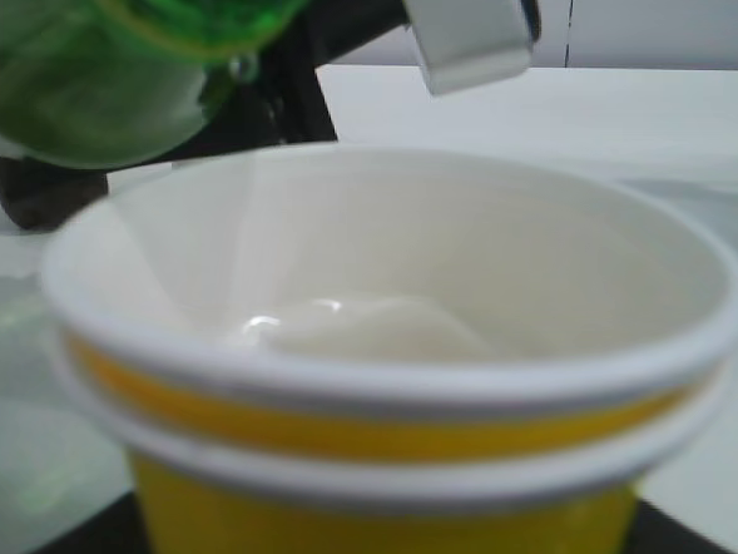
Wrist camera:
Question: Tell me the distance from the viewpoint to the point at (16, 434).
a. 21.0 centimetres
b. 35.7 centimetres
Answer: a

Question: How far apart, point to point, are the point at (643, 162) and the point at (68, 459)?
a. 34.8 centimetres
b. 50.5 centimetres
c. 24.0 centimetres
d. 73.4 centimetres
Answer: a

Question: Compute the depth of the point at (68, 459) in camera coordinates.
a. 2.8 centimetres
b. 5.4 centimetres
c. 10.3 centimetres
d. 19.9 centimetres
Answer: d

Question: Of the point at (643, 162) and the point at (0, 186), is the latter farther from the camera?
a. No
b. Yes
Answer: a

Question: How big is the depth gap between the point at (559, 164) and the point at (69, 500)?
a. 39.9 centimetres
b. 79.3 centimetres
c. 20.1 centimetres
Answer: c

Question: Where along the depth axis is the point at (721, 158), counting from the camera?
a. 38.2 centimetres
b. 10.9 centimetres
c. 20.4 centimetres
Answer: a

